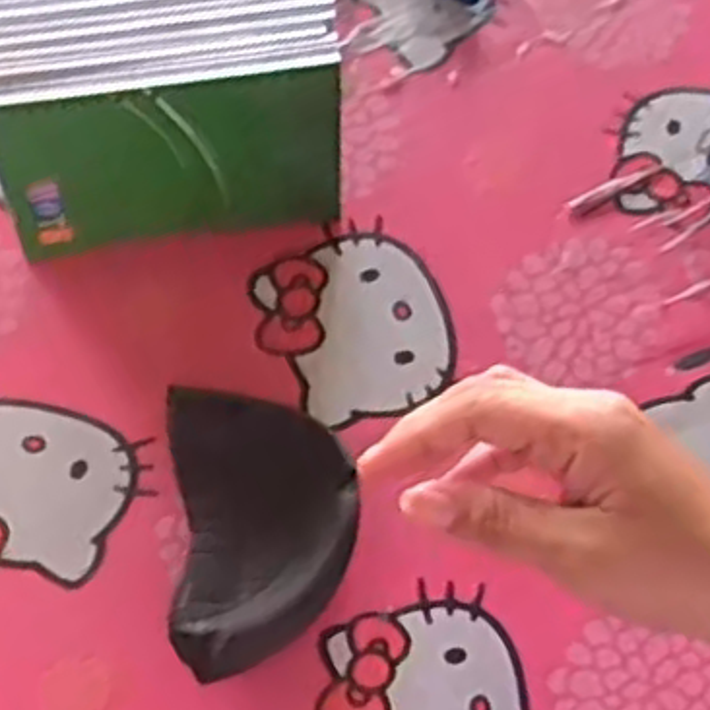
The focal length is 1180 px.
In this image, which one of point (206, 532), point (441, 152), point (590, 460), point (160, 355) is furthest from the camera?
point (441, 152)

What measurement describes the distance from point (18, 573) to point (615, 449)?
0.222 metres

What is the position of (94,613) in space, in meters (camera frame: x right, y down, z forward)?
(-0.096, 0.095, 0.422)

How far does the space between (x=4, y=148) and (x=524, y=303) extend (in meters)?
0.211

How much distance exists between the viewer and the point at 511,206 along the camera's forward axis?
498mm

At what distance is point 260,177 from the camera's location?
1.523 ft

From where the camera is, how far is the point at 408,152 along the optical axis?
1.663 feet

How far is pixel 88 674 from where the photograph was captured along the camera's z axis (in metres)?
0.413

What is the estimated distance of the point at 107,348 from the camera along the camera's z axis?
1.511 ft

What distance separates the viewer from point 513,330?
0.477 m

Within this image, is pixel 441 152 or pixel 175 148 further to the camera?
pixel 441 152

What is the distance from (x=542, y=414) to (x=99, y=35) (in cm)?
21.5

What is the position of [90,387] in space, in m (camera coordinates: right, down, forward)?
(-0.103, 0.013, 0.455)

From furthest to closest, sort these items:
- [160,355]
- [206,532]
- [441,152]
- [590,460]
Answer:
[441,152] > [160,355] > [206,532] > [590,460]

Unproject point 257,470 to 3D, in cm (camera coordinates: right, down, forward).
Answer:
(-3.5, 4.2, 42.1)

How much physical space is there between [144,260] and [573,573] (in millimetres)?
219

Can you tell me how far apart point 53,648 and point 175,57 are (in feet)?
0.718

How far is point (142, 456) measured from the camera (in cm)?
44.5

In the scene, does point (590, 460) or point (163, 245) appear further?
point (163, 245)

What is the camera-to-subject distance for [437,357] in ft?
1.541

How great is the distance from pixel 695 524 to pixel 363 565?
134 millimetres

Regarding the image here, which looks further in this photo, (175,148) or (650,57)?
(650,57)

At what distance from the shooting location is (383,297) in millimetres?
480
